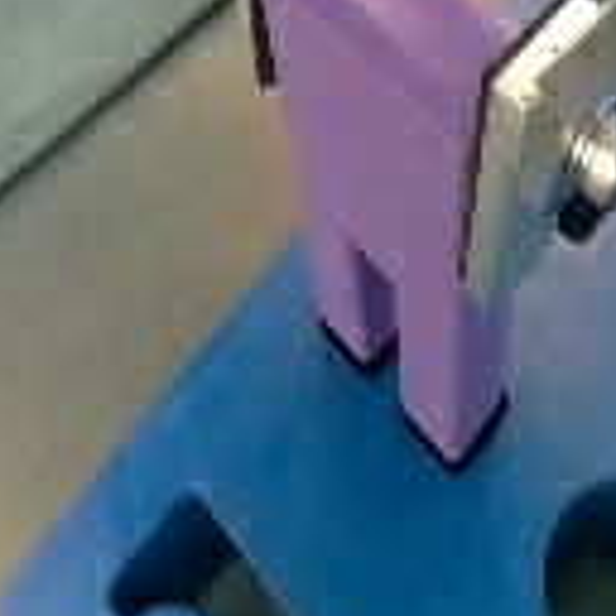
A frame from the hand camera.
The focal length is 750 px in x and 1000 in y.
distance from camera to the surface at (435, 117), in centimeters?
Approximately 11.5 cm.
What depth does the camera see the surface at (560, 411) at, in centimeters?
Approximately 19.8 cm.
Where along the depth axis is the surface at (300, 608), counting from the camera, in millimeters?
Approximately 192 mm.
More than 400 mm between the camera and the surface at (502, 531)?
No.
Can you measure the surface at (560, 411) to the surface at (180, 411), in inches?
Approximately 4.2 in.
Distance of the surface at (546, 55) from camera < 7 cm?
No.
